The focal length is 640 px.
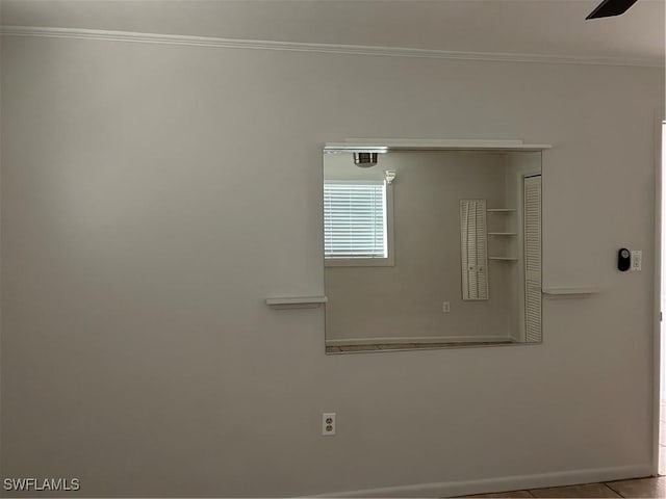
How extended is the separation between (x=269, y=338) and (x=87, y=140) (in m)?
1.19

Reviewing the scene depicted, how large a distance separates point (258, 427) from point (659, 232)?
7.61 feet

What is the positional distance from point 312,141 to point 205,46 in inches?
25.3

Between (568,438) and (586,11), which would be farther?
(568,438)

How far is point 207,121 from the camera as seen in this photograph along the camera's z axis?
289cm

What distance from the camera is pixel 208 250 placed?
2.90 metres

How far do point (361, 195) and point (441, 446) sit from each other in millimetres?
1305

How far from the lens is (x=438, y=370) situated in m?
3.16

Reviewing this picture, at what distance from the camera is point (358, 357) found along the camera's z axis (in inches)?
121

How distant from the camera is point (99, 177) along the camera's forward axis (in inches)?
110

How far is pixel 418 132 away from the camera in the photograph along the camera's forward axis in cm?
311

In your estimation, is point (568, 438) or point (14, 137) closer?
point (14, 137)

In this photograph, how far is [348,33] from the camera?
281 cm

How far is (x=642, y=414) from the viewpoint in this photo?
11.2 feet

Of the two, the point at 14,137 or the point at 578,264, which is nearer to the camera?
the point at 14,137

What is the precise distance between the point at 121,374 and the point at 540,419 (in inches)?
82.2

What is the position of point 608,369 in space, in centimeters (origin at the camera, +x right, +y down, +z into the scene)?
(145, 64, 337)

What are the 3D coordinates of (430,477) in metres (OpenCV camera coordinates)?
(0.48, 1.13, 3.15)

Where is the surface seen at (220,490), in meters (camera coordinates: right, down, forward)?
(-0.52, 1.11, 2.95)

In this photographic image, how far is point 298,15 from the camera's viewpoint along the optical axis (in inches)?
102

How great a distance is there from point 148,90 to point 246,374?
4.46ft
